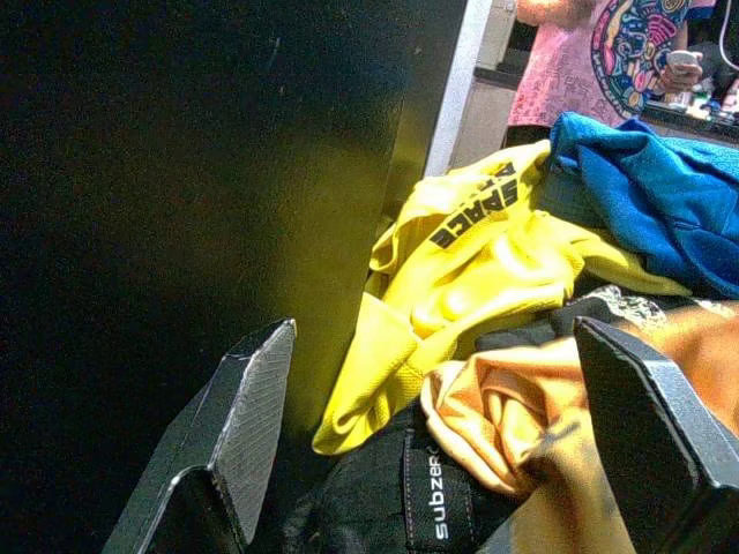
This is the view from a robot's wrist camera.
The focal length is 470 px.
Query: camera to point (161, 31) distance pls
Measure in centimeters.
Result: 10 centimeters
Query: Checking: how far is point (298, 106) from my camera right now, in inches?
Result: 6 inches
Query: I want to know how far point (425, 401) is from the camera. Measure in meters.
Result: 0.19 meters
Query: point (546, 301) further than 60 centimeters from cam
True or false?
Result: False
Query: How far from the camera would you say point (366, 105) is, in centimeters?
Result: 20 centimeters
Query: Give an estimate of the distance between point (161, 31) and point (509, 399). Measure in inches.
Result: 6 inches
